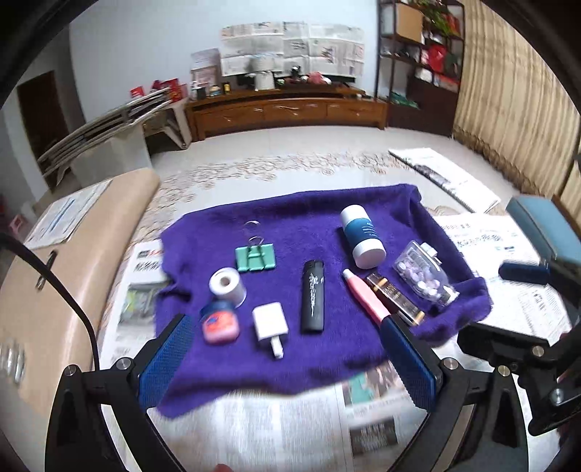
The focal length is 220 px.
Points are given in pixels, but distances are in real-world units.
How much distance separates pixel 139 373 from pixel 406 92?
9.713 feet

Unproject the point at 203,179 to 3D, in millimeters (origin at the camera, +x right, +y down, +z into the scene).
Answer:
(-167, -146, 407)

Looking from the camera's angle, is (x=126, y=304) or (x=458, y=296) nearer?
(x=458, y=296)

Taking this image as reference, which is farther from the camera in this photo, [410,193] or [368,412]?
[410,193]

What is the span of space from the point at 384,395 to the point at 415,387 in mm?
122

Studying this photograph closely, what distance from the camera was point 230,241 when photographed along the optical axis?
27.7 cm

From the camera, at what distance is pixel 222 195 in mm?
364

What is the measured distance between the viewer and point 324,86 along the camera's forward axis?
1510 millimetres

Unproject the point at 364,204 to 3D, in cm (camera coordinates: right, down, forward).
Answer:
(11.2, -6.9, 30.4)

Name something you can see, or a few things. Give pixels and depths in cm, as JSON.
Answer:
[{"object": "brown-and-gold lighter", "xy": [395, 299], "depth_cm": 20.4}, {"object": "pink-and-white pen-shaped stick", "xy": [364, 296], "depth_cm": 20.8}, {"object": "fuzzy purple towel", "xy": [301, 217], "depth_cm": 30.0}]

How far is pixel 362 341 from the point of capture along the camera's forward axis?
0.621ft

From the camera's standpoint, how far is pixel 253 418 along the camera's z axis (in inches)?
5.91

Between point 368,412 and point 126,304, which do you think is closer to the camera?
point 368,412

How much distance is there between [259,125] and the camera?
5.727 ft

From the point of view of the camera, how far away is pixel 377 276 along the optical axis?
0.224 m

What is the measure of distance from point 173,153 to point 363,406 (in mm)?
2074

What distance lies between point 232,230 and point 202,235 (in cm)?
4.1

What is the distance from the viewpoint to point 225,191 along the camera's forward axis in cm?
37.1
